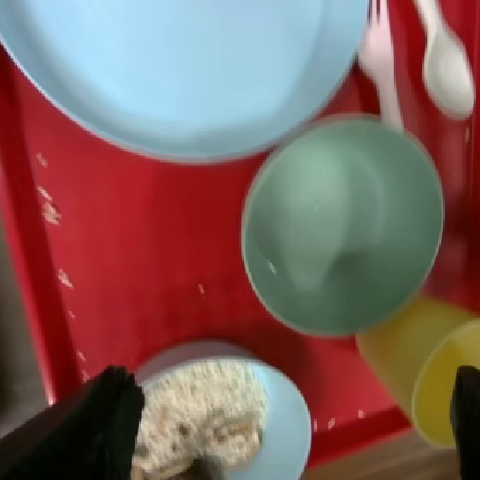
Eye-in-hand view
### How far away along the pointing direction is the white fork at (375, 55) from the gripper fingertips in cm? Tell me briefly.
Estimated 21.6 cm.

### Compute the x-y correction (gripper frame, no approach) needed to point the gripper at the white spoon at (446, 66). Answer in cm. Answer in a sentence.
Move the gripper 9.5 cm to the right and 3.8 cm up.

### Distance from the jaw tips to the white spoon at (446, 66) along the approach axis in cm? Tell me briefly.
About 23.0 cm along the axis.

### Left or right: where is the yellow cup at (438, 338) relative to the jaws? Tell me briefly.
Right, I think.

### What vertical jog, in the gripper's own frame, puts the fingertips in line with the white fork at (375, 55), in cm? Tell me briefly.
You'd move 4.5 cm up.

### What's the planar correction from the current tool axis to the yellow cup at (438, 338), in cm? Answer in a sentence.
Move the gripper 7.5 cm to the right and 8.4 cm down.

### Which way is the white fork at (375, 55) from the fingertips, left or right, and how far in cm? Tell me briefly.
My estimate is 4.7 cm to the right.

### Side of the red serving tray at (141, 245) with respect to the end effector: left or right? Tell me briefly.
Left, judging by the image.

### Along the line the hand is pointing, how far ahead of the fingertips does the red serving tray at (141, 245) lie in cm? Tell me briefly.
Close to 15.1 cm.

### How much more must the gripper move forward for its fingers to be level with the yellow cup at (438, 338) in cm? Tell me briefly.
Roughly 11.8 cm.

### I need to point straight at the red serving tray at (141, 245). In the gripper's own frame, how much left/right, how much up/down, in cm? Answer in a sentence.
Move the gripper 8.5 cm to the left and 4.7 cm down.

